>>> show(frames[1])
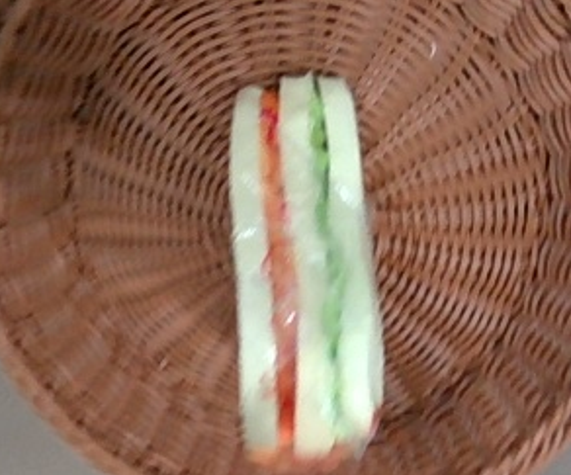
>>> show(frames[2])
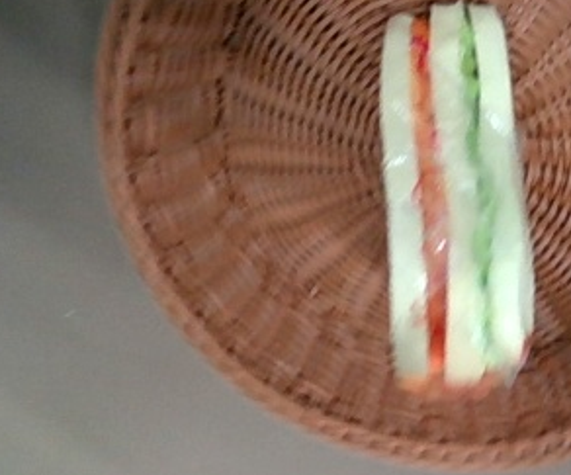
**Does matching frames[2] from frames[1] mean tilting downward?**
yes

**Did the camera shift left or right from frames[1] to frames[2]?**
left

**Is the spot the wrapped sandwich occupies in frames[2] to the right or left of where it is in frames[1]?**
right

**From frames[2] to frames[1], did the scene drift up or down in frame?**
down

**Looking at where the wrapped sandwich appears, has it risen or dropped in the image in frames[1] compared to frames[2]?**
dropped

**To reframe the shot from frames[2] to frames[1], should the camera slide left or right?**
right

